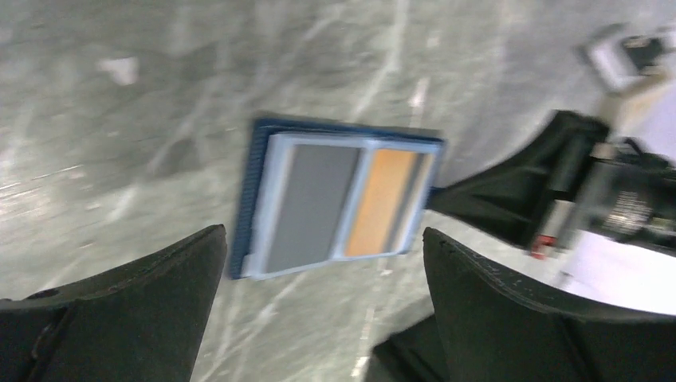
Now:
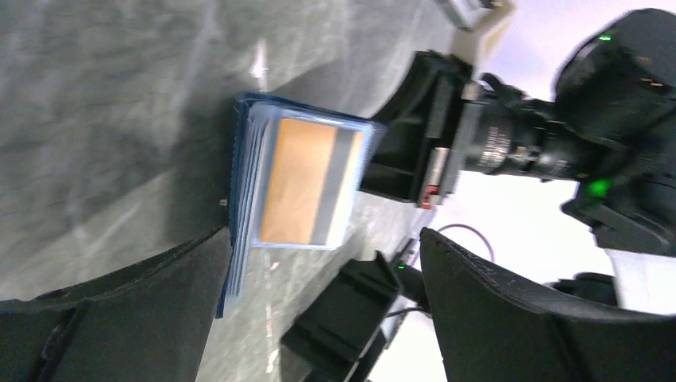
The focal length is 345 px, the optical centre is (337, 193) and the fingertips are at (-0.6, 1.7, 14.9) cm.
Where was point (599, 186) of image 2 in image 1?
out of view
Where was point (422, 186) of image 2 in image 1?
[534, 234]
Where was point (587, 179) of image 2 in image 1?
out of view
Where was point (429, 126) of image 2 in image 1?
[552, 178]
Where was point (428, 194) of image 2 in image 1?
[540, 244]
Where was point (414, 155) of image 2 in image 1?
[532, 203]
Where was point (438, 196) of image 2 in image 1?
[551, 248]
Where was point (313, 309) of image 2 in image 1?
[408, 333]
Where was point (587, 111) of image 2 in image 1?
out of view
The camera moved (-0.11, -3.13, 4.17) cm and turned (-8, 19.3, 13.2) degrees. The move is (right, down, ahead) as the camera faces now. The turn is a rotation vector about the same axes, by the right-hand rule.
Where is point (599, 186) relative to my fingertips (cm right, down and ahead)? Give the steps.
Same point in image 1: out of view, so can't triangulate
Estimated depth ≈ 23.6 cm
Right of the camera ≈ 18.2 cm
Down from the camera ≈ -0.5 cm
From the fingertips = (right, down, depth) − fingertips = (18.2, -0.5, 23.6) − (-0.6, 1.7, 14.9) = (18.8, -2.2, 8.7) cm
Between the fingers? no
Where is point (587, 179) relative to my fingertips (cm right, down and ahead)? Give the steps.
Same point in image 1: out of view, so can't triangulate
Estimated depth ≈ 24.8 cm
Right of the camera ≈ 18.2 cm
Down from the camera ≈ -1.0 cm
From the fingertips = (right, down, depth) − fingertips = (18.2, -1.0, 24.8) − (-0.6, 1.7, 14.9) = (18.8, -2.7, 9.9) cm
Between the fingers? no
